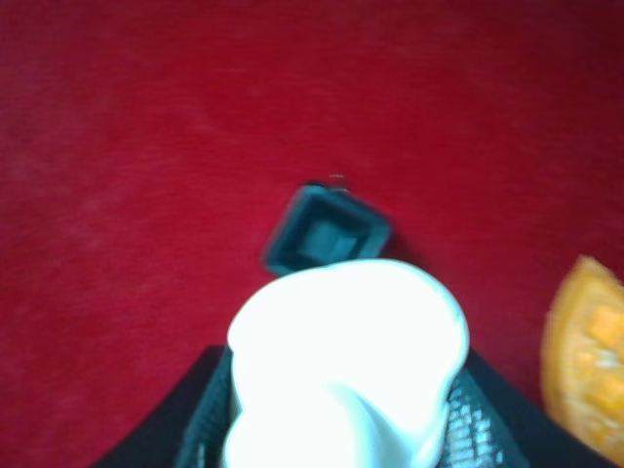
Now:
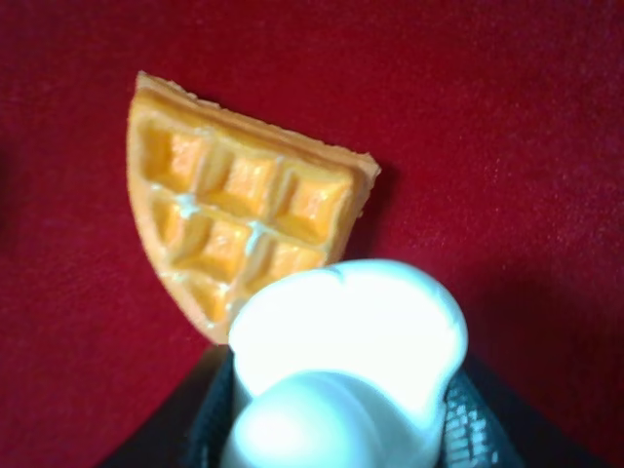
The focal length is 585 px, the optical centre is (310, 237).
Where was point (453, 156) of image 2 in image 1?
out of view
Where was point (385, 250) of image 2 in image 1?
out of view
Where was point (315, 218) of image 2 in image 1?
out of view
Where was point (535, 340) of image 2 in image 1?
out of view
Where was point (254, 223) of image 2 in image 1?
out of view
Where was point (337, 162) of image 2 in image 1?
out of view
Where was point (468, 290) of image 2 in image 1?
out of view
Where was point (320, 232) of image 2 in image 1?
out of view
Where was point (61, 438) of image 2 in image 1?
out of view
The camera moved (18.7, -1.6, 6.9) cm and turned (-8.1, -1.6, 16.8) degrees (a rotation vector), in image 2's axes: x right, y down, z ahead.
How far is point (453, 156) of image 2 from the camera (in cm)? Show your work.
Match in image 1: out of view, so can't triangulate
Depth ~ 21.8 cm
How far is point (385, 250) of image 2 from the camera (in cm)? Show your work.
Match in image 1: out of view, so can't triangulate
Depth ~ 22.5 cm
